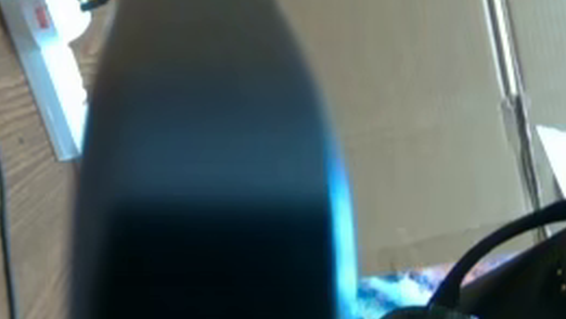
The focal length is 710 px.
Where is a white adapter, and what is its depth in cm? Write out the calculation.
Pixel: (42, 3)
Edge pixels: (17, 49), (88, 22)
Span in pixels = sqrt((88 - 17)**2 + (49 - 22)**2) = 76 px
Actual span ~ 6.4 cm
Distance = focal length * actual span / span in pixels = 710 * 6.4 / 76 = 59.8 cm
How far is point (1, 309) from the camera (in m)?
0.499
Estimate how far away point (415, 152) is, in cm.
97.2
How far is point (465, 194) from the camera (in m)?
0.977
